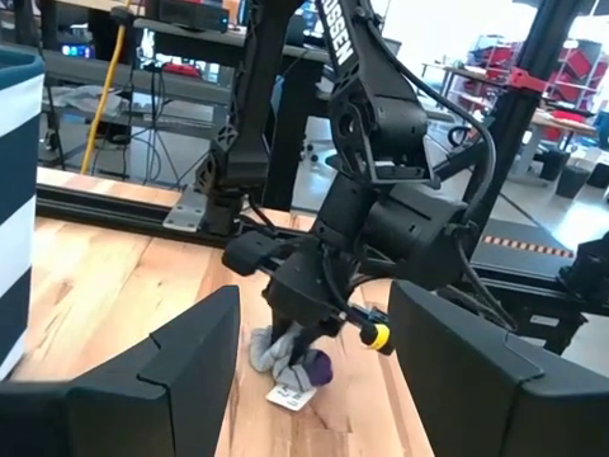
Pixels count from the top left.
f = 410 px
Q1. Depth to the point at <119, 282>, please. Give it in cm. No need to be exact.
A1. Around 49 cm

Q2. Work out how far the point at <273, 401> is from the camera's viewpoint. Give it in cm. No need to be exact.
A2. Around 39 cm

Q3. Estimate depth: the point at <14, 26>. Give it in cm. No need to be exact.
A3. Around 213 cm

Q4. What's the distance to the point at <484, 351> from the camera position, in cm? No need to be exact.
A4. Around 7 cm

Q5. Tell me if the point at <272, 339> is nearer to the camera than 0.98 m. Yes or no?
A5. Yes

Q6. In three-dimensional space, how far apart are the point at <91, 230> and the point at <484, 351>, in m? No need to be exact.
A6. Around 0.62 m

